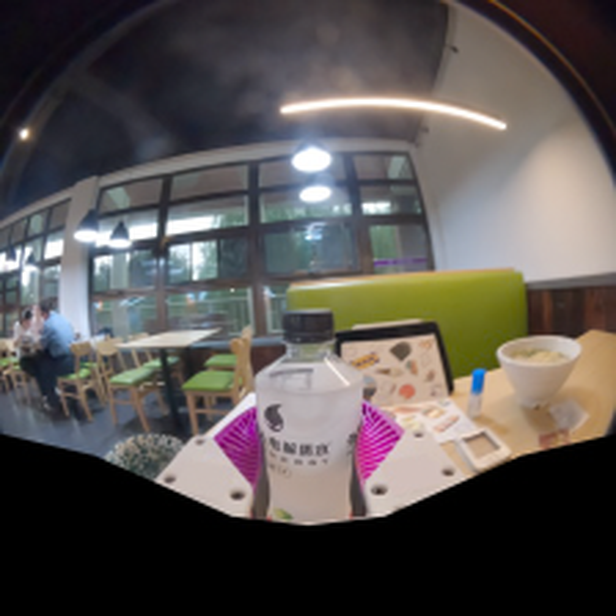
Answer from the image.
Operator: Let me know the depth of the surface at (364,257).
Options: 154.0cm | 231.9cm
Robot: 231.9cm
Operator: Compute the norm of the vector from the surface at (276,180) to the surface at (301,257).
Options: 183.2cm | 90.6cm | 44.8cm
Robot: 90.6cm
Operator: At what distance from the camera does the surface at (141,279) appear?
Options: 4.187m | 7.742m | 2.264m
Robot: 2.264m
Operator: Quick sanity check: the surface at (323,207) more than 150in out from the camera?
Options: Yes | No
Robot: No
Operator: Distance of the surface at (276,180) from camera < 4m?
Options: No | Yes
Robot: Yes
